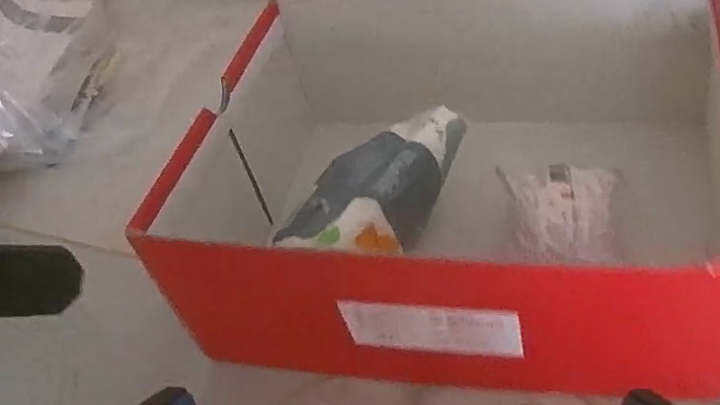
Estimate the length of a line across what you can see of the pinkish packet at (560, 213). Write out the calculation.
Physical size ~ 5.1 cm
Opposite edges: (513, 214), (612, 213)
Apparent size = sqrt((612 - 513)**2 + (214 - 213)**2) = 99 px
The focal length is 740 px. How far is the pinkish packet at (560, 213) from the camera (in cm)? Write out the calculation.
Depth = focal length * physical size / apparent size = 740 * 5.1 / 99 = 38.1 cm
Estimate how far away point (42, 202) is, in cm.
54.2
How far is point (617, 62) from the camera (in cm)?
43.4
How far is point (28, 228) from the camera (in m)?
0.524
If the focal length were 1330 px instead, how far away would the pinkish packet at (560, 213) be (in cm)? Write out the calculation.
Depth = focal length * physical size / apparent size = 1330 * 5.1 / 99 = 68.5 cm
